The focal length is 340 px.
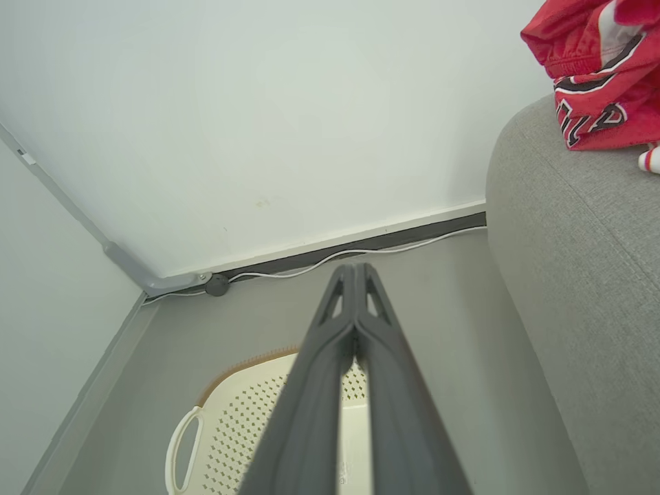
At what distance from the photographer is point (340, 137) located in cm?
60.5

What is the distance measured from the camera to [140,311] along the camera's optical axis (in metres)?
0.828

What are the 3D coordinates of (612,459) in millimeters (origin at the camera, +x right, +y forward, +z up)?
(194, 219, -147)

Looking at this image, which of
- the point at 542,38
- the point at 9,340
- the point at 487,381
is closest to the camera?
the point at 542,38

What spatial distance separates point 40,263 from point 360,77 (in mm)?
668

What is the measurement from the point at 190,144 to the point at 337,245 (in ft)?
1.157

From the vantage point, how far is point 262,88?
560 millimetres

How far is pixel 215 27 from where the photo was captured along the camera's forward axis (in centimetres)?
50.6

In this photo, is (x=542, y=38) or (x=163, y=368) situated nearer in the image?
(x=542, y=38)

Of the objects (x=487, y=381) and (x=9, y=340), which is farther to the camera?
(x=9, y=340)

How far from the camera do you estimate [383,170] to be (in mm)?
641

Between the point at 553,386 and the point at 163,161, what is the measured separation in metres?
0.707

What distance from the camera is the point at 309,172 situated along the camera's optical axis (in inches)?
25.76

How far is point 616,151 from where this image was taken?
0.265 m

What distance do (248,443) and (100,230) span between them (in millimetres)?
577

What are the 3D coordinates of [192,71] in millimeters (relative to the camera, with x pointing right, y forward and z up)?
(-222, 551, 286)

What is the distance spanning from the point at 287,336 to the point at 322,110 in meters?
0.418

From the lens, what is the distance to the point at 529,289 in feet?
1.185

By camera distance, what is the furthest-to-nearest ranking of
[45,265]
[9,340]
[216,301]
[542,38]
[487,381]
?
[216,301] → [45,265] → [9,340] → [487,381] → [542,38]

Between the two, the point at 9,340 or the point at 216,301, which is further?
the point at 216,301

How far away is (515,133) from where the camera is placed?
0.389m

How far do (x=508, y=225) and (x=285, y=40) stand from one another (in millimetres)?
418

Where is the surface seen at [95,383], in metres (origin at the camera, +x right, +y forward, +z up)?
(-0.464, 0.676, -0.270)
